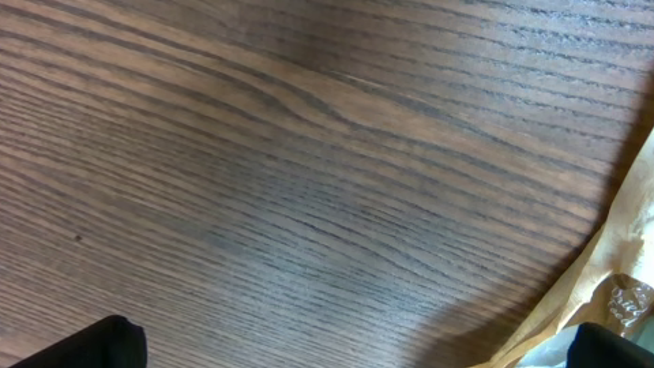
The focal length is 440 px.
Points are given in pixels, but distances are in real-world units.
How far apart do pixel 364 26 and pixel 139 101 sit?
86 mm

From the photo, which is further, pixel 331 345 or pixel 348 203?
pixel 331 345

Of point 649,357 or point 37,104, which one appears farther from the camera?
point 37,104

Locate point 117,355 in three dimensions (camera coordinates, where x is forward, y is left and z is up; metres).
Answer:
(0.090, 0.042, -0.034)

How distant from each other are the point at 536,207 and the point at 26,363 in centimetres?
14.6

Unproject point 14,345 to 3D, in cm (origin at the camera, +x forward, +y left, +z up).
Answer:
(22.3, 15.3, -7.9)

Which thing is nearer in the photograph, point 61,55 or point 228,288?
point 61,55

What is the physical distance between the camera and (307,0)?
143 millimetres

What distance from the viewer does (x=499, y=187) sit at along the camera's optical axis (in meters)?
0.152

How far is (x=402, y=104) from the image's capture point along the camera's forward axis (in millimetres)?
148

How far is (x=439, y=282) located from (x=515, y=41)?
0.297 ft

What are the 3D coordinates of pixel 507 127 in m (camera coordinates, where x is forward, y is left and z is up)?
(0.144, -0.060, 0.019)

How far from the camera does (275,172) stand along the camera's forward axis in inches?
6.50

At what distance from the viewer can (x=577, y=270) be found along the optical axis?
152 millimetres

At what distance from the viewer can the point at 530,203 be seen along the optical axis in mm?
151

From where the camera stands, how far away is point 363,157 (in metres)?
0.157

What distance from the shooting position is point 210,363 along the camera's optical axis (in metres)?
0.204

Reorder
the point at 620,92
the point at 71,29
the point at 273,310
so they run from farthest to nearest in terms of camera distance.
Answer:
the point at 273,310 > the point at 71,29 > the point at 620,92

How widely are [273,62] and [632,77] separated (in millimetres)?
115

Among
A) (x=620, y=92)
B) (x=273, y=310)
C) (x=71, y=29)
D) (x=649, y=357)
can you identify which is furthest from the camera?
(x=273, y=310)

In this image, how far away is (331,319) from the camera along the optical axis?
183 millimetres

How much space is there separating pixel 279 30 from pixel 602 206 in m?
0.125

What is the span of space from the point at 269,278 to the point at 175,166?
58 millimetres
